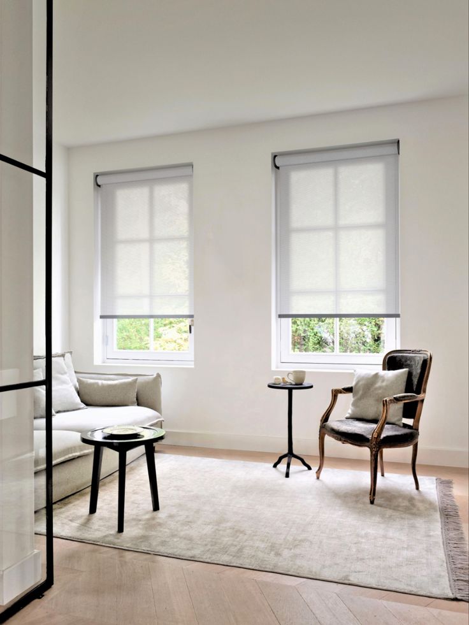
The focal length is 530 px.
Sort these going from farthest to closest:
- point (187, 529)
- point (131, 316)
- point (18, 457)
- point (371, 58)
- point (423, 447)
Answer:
point (131, 316), point (423, 447), point (371, 58), point (187, 529), point (18, 457)

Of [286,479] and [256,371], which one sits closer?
[286,479]

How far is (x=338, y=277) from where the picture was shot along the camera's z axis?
190 inches

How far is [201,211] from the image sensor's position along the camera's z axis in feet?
17.1

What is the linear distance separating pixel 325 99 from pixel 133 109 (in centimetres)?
167

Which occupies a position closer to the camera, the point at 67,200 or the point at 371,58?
the point at 371,58

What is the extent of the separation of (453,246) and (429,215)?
0.33 m

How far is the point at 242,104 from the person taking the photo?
4.61 meters

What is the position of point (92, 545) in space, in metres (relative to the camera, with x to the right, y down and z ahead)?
(-0.76, 1.25, 2.85)

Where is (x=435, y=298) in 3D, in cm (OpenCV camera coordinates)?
(171, -12, 452)

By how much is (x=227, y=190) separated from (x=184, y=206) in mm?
500

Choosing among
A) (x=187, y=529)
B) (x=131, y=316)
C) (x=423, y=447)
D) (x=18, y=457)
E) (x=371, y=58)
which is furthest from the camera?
(x=131, y=316)

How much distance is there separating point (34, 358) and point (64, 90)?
279 centimetres

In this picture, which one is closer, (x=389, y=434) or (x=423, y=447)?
(x=389, y=434)

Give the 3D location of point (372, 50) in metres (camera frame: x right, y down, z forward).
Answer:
(0.96, -1.82, 3.70)

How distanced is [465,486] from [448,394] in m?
0.82

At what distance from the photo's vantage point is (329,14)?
328 cm

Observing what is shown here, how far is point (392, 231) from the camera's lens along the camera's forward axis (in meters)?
4.70

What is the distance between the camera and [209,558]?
2.68m

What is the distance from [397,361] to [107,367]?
294 centimetres

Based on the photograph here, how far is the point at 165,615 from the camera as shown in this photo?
2182 mm

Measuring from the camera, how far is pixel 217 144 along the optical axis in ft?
16.9

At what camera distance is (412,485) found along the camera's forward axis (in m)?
3.88
